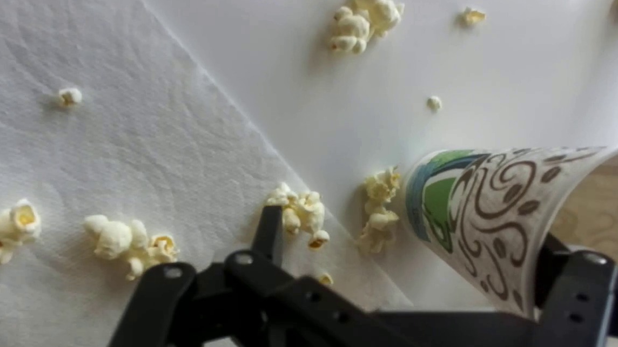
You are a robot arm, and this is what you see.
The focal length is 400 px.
extra depth of the spot at pixel (521, 49) over the spot at pixel (477, 163):
7.8 centimeters.
the paper cup at (477, 214) vs the spot at pixel (346, 203) nearer:
The paper cup at (477, 214).
the spot at pixel (67, 341) z distance from camera:
16.8 centimeters.
depth to the spot at pixel (519, 124):
27.4 centimeters.
the spot at pixel (283, 149) camera range:
19.7 centimeters.
the spot at pixel (505, 238) z distance from camera:
14.8 centimeters.
distance the paper cup at (477, 214) to the spot at pixel (67, 341):
18.0 centimeters.
